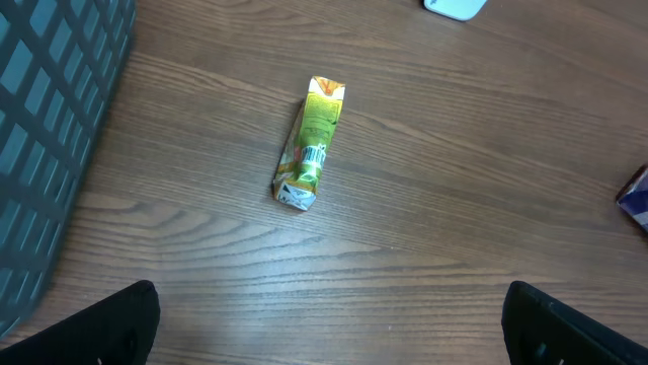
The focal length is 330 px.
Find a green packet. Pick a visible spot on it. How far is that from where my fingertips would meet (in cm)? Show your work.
Where the fingertips would meet: pixel (321, 299), depth: about 9.5 cm
Green packet: pixel (298, 176), depth: about 30.9 cm
Forward = object depth - fingertip depth = 30.9 - 9.5 = 21.4 cm
Right of the fingertips: about -2.4 cm
Down from the fingertips: about -4.0 cm
Straight-line distance = sqrt(forward^2 + right^2 + down^2) = sqrt(21.4^2 + (-2.4)^2 + (-4.0)^2) = 21.9 cm
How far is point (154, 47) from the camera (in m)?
0.361
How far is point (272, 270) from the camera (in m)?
0.327
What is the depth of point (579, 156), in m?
0.497
